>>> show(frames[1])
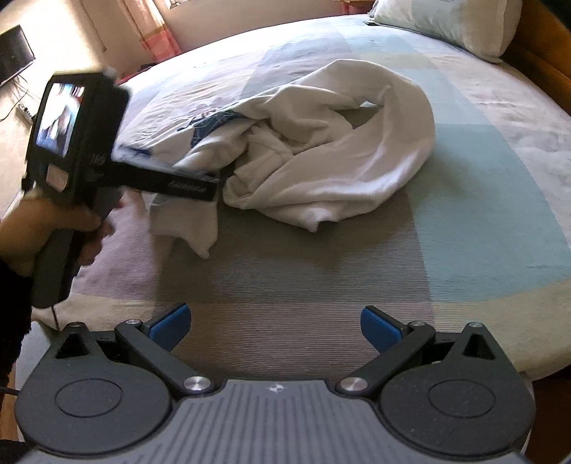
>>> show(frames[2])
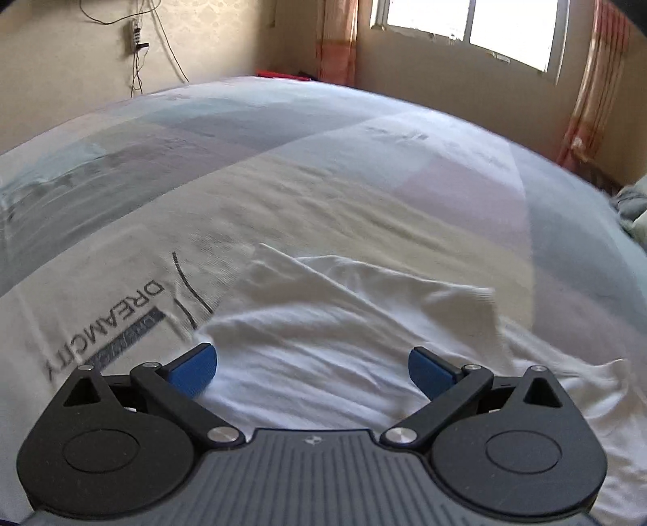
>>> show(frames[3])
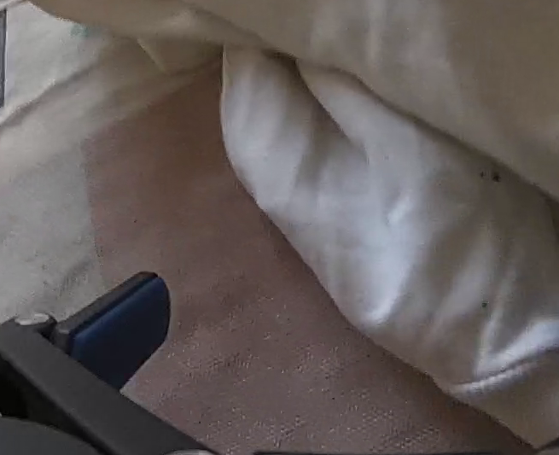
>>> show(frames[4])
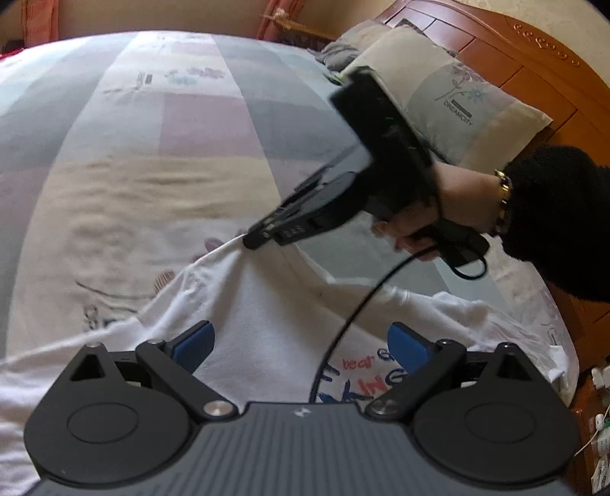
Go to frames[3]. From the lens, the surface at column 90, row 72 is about 262mm away.
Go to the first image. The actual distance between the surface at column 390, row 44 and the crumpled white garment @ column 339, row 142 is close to 566mm.
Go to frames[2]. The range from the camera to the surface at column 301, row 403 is 140mm.
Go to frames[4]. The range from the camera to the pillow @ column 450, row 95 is 663mm.
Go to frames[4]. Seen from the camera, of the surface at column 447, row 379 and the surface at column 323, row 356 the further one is the surface at column 323, row 356.
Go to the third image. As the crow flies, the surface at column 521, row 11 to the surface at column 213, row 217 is 116mm.
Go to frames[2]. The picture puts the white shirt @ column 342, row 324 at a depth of 180mm.
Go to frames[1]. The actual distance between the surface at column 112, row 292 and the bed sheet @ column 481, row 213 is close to 403mm.
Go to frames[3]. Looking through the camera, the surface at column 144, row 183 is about 225mm away.
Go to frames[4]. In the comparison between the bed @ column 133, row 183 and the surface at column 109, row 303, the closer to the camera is the surface at column 109, row 303.
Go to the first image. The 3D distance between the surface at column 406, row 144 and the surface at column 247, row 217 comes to 195mm.
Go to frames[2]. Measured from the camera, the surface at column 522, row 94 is 1411mm away.
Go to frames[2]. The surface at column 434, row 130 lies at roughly 657mm from the camera.
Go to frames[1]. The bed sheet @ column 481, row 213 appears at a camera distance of 200mm.
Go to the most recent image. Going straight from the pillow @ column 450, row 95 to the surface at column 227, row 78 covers 640mm.
